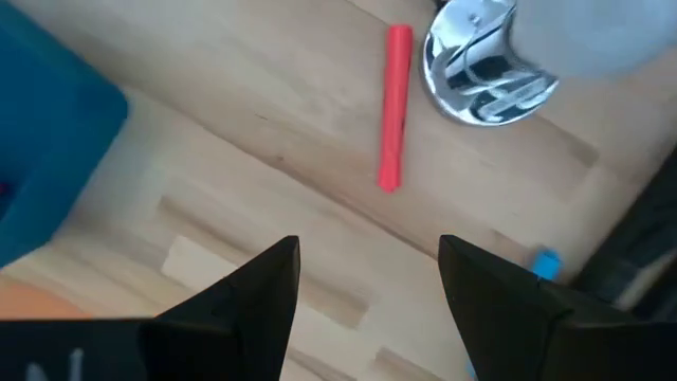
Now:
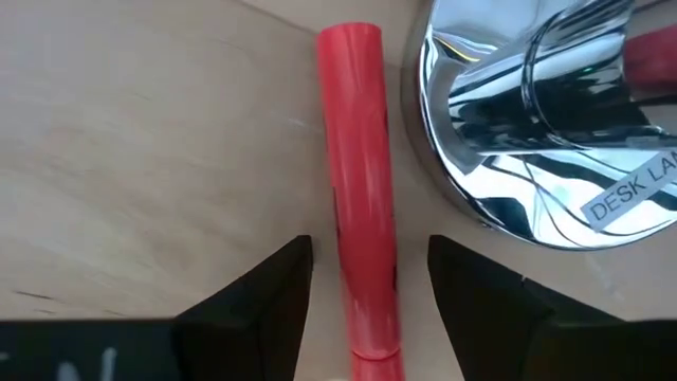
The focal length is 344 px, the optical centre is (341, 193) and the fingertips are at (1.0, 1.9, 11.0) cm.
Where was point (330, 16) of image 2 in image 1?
[393, 15]
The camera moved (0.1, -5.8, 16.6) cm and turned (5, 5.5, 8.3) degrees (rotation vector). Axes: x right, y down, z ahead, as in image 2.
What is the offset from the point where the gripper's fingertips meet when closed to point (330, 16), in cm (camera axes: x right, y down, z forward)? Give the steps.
Same point in image 1: (393, 15)
Lens distortion: small, but the point shifts too little to triangulate reliably
Estimated depth: about 10.5 cm
Right of the camera = (x - centre x) * depth / focal length = (330 - 341) * 10.5 / 344 = -0.3 cm
Down from the camera = (y - centre y) * depth / focal length = (16 - 193) * 10.5 / 344 = -5.4 cm
From the fingertips = (right, down, depth) - fingertips = (-0.3, -5.4, 10.5) - (1.0, 1.9, 11.0) = (-1.3, -7.3, -0.5) cm
Between the fingers? no
